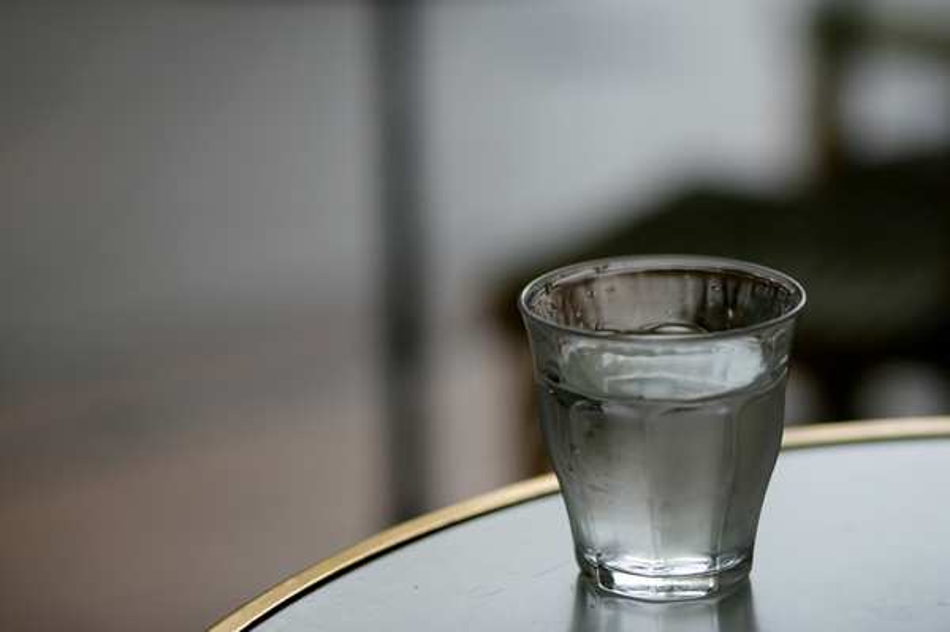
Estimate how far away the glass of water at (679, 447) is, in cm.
75.1
